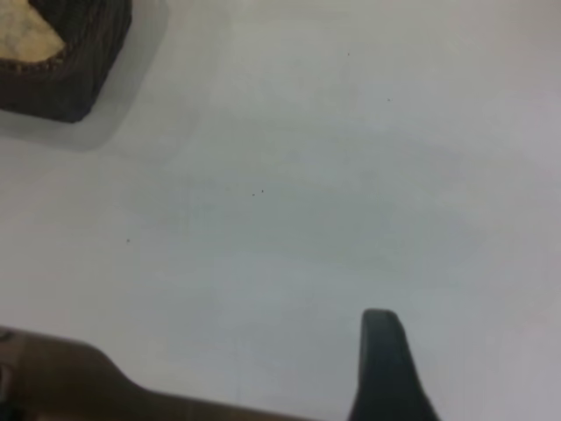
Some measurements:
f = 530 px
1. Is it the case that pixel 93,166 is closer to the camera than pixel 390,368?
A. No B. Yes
A.
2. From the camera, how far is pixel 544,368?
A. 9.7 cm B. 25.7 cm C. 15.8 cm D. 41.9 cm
D.
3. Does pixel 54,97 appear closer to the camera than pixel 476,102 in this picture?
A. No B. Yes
B.
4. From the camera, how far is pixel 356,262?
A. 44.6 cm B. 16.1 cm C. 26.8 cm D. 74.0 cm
A.
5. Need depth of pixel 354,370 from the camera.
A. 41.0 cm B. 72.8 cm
A.
